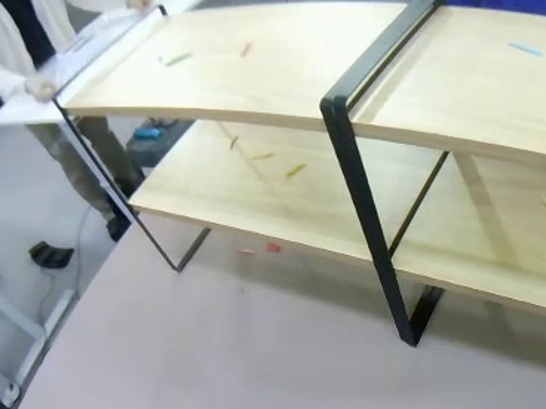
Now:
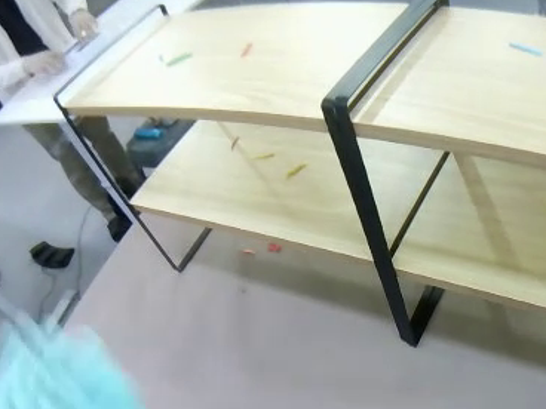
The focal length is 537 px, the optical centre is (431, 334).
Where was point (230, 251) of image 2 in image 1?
[229, 251]
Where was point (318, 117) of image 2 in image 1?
[317, 117]
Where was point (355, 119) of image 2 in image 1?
[354, 118]
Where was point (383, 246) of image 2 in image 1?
[382, 246]
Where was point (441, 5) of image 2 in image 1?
[440, 4]
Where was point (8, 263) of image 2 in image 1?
[7, 263]
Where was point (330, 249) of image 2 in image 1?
[329, 249]
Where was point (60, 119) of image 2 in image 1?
[59, 119]
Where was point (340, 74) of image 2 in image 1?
[339, 74]
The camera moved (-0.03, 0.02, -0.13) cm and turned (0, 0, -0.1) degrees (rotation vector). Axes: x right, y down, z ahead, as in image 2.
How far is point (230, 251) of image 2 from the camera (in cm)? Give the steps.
Same point in image 1: (229, 251)
Lens distortion: too large to triangulate
Depth ≈ 78.5 cm
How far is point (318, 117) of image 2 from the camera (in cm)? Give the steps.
Same point in image 1: (317, 117)
Lens distortion: too large to triangulate
Depth ≈ 38.5 cm
